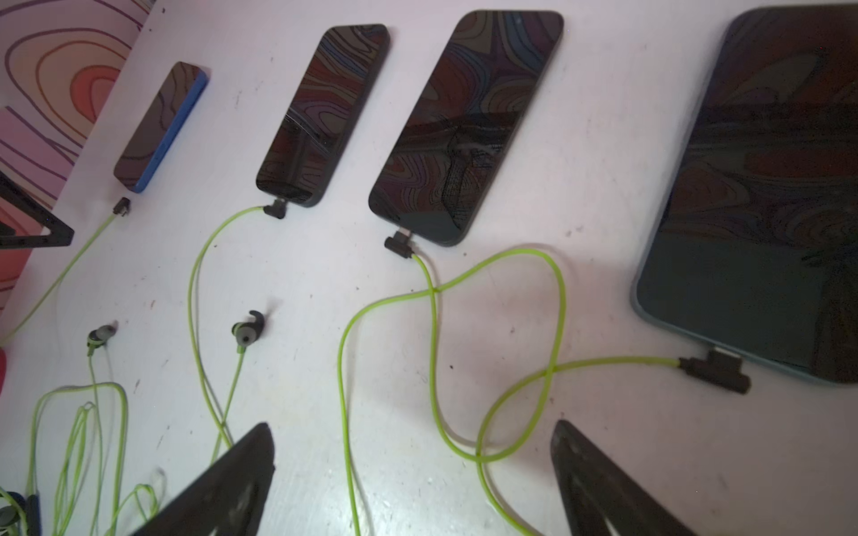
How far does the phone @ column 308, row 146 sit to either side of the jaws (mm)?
86 millimetres left.
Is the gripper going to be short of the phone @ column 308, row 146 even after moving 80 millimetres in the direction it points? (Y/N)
Y.
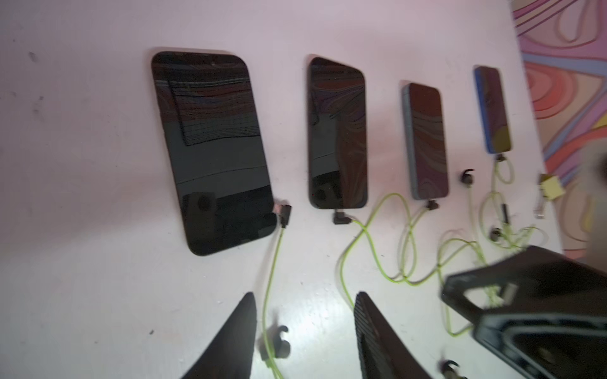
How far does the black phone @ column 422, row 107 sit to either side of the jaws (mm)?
163 millimetres right.
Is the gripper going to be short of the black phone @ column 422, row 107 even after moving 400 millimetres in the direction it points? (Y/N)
N.
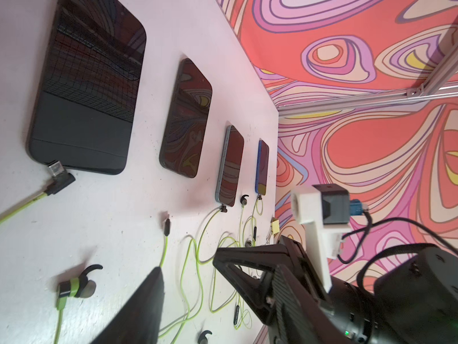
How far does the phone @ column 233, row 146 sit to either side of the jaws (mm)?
32 millimetres right.
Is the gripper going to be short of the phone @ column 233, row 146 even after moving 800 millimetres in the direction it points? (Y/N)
N.
